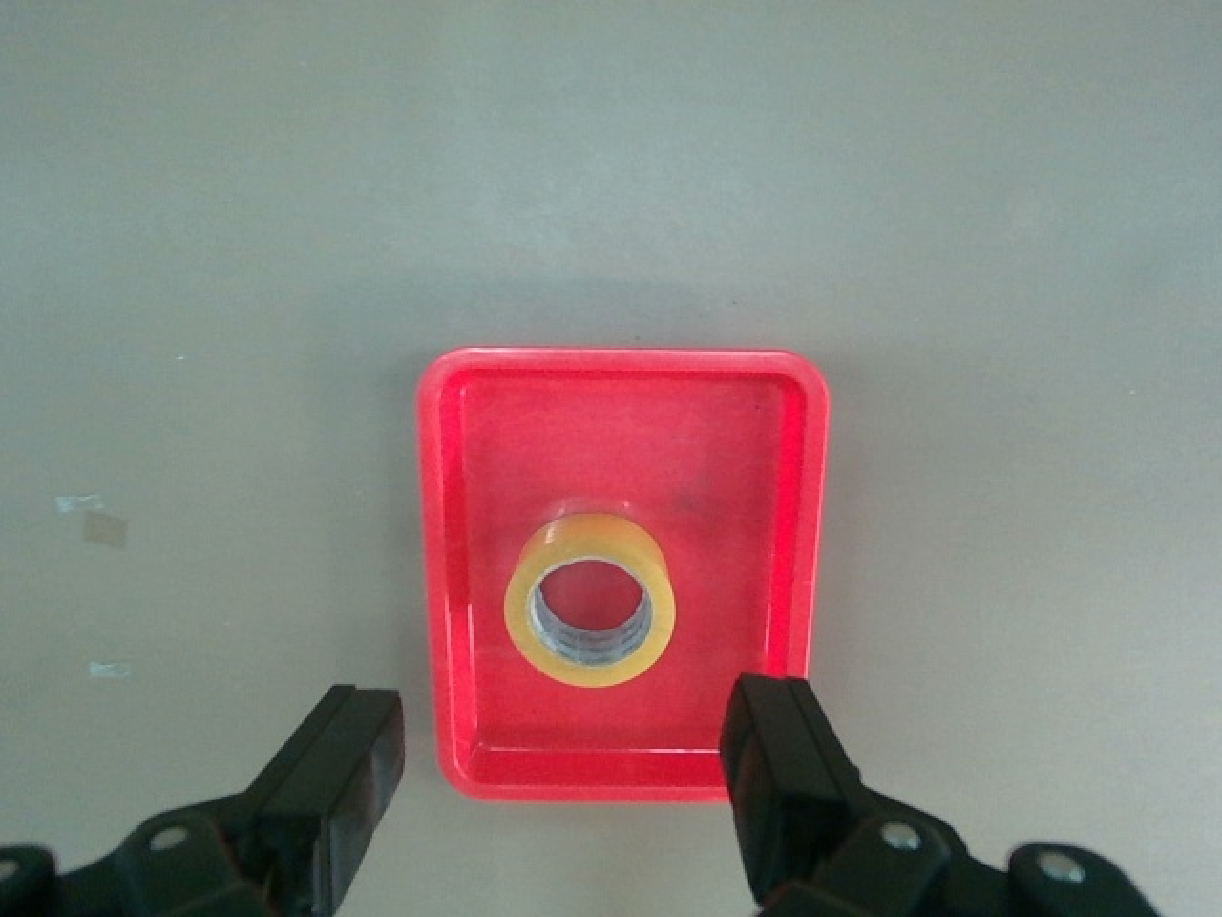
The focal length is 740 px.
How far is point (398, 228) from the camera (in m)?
0.477
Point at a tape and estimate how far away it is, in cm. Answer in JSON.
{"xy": [579, 658], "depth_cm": 50.7}
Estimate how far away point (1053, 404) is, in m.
0.502
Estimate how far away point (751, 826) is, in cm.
16.0
